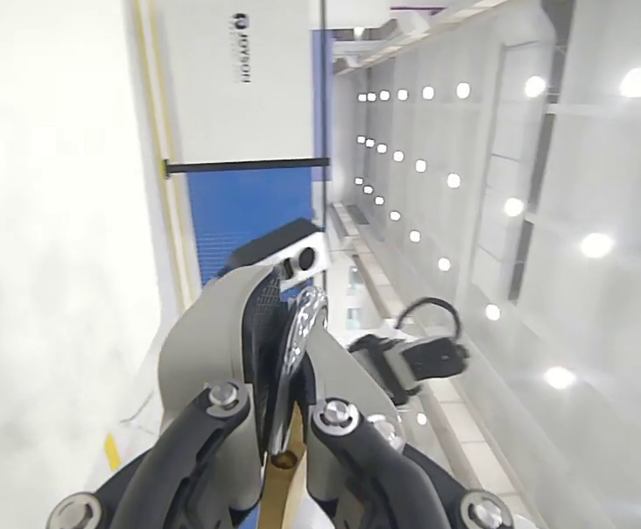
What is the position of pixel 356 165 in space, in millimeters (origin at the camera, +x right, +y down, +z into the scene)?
(1006, -2763, 12138)

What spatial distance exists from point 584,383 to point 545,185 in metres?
3.77

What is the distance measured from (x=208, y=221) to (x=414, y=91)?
10139 mm

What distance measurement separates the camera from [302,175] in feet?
9.69

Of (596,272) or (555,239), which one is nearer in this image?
(596,272)

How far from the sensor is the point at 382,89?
11.66 meters

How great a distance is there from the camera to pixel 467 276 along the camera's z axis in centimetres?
1008.3

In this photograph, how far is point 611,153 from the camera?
6.91 m

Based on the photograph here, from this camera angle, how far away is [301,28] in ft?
8.53

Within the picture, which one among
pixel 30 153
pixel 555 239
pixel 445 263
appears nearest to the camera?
pixel 30 153

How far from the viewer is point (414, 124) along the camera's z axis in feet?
37.67

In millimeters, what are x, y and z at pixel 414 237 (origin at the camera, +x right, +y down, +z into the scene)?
(2470, -687, 11322)

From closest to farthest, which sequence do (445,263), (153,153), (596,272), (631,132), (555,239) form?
1. (153,153)
2. (631,132)
3. (596,272)
4. (555,239)
5. (445,263)

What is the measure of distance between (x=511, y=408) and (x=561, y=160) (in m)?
5.00

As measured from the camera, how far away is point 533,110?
855.3 cm

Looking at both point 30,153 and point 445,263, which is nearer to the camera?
point 30,153

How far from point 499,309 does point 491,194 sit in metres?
2.53

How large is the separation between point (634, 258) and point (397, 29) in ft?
24.09

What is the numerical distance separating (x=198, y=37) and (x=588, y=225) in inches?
284.34

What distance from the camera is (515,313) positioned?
9.02 m

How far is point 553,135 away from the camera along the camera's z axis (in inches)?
323.90

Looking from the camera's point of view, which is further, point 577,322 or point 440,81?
point 440,81

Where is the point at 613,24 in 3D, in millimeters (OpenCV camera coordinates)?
(4411, -3620, 6617)
